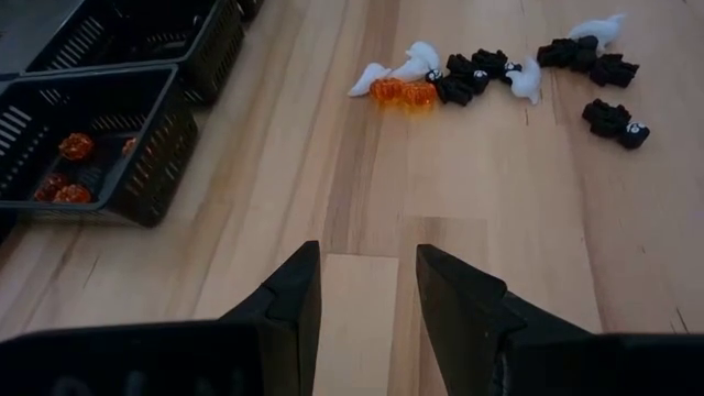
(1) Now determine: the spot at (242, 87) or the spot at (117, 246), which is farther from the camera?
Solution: The spot at (242, 87)
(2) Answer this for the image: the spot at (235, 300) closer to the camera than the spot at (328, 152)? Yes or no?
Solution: Yes
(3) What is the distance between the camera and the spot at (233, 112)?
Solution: 274 mm
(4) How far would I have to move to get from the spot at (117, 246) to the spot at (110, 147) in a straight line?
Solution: 99 mm
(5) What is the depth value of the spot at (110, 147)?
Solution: 284 mm
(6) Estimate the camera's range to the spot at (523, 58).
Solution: 241 mm
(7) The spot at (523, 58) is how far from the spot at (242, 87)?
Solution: 211 mm
